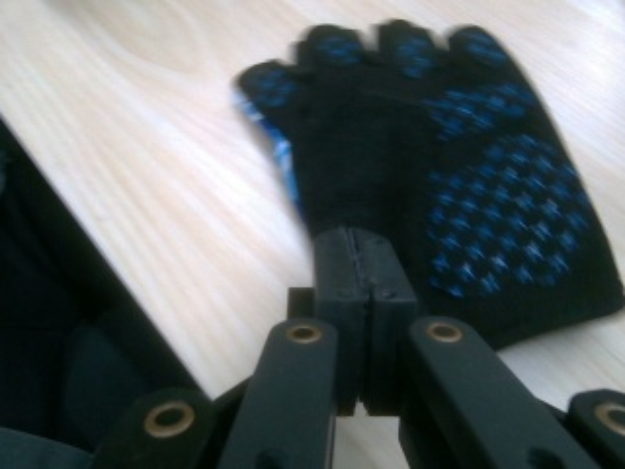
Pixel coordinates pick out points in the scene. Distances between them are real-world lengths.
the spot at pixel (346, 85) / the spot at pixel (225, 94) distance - 4.7 centimetres
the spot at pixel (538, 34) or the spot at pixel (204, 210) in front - the spot at pixel (204, 210)
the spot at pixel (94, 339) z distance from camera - 23.5 centimetres
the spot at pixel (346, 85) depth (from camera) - 12.8 centimetres
